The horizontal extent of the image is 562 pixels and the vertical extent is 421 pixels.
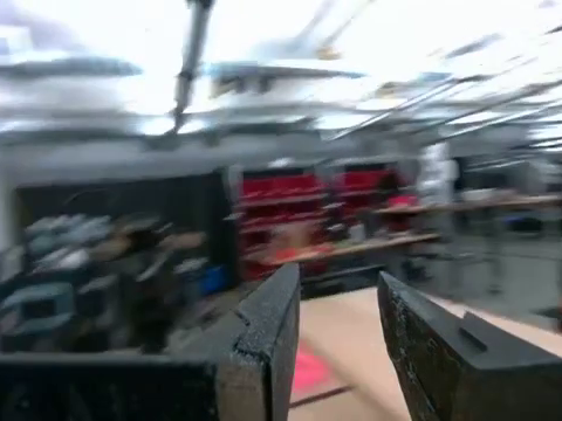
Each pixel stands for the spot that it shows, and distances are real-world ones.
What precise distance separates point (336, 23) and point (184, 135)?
224.8cm

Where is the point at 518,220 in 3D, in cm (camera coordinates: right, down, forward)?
(362.6, 15.0, 560.6)

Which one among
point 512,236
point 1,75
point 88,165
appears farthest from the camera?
point 512,236

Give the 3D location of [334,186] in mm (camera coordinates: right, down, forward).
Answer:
(619, -277, 4352)

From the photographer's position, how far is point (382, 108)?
472.8 cm

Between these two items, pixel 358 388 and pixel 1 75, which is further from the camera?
pixel 1 75

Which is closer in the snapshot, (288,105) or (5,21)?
(5,21)

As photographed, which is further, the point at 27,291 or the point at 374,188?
the point at 374,188

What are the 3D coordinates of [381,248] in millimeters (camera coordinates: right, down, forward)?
(876, 331, 3269)

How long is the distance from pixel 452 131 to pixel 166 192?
154.13 inches

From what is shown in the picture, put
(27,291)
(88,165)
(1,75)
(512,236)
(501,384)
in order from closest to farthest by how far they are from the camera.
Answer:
1. (501,384)
2. (27,291)
3. (1,75)
4. (88,165)
5. (512,236)

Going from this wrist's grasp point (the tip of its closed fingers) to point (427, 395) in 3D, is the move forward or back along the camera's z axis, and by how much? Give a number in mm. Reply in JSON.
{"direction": "back", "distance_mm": 37}

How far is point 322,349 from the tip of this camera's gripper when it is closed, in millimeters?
285

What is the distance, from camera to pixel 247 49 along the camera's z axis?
368.0 cm

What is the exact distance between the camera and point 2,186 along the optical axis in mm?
4283

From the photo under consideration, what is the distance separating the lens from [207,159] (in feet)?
15.726

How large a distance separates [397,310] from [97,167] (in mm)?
5010

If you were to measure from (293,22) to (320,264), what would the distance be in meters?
2.195

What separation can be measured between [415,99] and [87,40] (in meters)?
3.607

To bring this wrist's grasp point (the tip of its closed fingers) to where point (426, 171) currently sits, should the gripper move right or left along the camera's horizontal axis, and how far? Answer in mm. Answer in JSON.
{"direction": "right", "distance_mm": 1329}

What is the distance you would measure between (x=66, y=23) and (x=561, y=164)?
582.0 centimetres

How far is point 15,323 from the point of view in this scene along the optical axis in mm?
2299

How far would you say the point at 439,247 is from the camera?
3875 millimetres

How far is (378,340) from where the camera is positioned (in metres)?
0.372

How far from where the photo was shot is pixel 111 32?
3391mm

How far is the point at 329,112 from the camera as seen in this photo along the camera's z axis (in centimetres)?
476.1

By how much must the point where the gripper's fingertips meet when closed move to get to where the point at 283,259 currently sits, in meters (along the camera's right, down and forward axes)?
(0.013, 0.377, 2.995)
